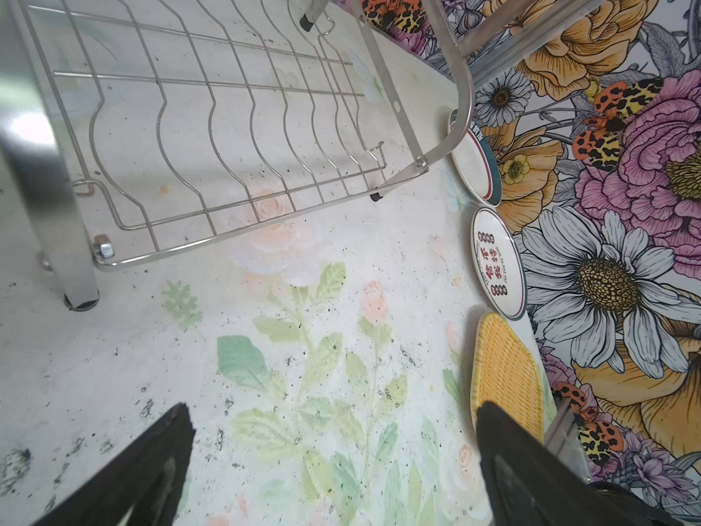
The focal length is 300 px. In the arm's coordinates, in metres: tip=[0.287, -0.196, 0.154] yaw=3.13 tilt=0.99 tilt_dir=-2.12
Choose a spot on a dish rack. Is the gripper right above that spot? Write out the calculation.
Dish rack: at (178, 121)
Spot straight below the gripper: (205, 390)
Error right in the picture ≈ -0.047 m
Error up in the picture ≈ 0.193 m
Picture right, in the arm's axes = (cos(yaw), sin(yaw)) = (cos(3.13), sin(3.13)) = (-1.000, 0.012)
Picture up, in the arm's axes = (-sin(yaw), cos(yaw)) = (-0.012, -1.000)
Move = error right × picture right + error up × picture up = -0.047 × (-1.000, 0.012) + 0.193 × (-0.012, -1.000) = (0.045, -0.194) m
Target = tip + move = (0.287, -0.196) + (0.045, -0.194) = (0.332, -0.390) m
Distance to move = √(0.045² + (-0.194)²) = 0.199 m
Lined up (within 0.02 m)? 0.199 ≥ 0.02, so no
